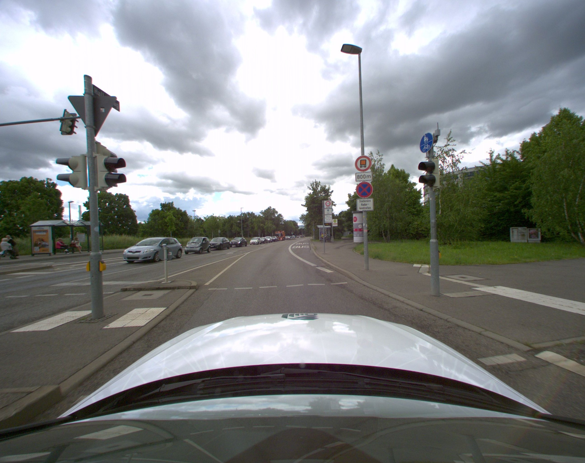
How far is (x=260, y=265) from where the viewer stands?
1148 cm

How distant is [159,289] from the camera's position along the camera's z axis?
6.04 m

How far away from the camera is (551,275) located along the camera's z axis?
6.79m

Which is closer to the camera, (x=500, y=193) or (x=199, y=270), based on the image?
(x=199, y=270)

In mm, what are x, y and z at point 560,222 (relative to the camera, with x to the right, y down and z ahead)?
(16788, -492, 13897)

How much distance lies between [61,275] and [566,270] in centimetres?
1937

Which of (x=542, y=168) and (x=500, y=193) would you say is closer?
(x=542, y=168)

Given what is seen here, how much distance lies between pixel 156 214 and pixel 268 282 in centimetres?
4695

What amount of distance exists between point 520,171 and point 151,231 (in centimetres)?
5635

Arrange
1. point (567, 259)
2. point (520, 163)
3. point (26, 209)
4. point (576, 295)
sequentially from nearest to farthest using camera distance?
point (576, 295), point (567, 259), point (520, 163), point (26, 209)

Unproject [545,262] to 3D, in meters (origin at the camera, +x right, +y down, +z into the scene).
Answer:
(10.54, 1.35, 9.27)

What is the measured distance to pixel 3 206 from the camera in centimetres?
2626

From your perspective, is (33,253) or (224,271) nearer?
(224,271)

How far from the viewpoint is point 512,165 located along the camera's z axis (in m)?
21.7

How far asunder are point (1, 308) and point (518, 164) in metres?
33.8

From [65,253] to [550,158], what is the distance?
36380 mm

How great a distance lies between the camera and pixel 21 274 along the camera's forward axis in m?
9.83

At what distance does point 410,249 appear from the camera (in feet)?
45.7

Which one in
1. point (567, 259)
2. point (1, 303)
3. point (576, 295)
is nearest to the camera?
point (576, 295)

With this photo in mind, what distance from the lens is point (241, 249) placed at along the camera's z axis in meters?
23.7

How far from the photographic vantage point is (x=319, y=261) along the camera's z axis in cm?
1245

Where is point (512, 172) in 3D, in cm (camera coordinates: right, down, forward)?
(2102, -554, 2127)

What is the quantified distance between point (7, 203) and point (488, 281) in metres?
45.8
